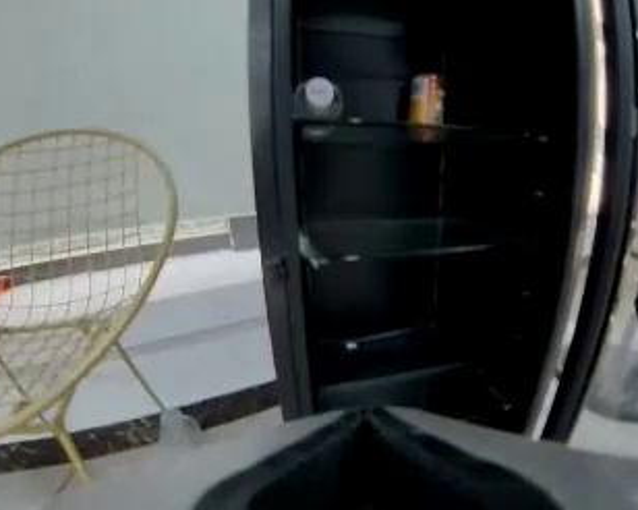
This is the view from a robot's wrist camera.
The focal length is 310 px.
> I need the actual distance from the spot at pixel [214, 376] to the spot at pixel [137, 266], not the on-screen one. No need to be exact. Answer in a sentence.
The distance of the spot at pixel [214, 376] from the spot at pixel [137, 266] is about 368 mm.
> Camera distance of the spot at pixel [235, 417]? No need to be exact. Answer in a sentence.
Relative to the camera, the spot at pixel [235, 417] sits at a depth of 780 mm.
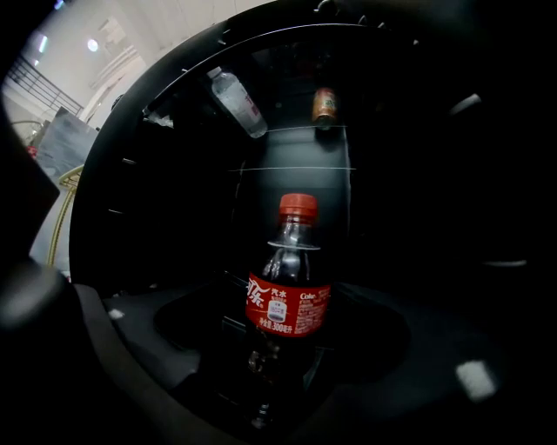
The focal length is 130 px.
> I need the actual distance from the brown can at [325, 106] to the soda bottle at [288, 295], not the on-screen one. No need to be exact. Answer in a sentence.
The distance of the brown can at [325, 106] from the soda bottle at [288, 295] is about 383 mm.
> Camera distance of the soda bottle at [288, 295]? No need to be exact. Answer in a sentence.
Relative to the camera, the soda bottle at [288, 295] sits at a depth of 65 mm.
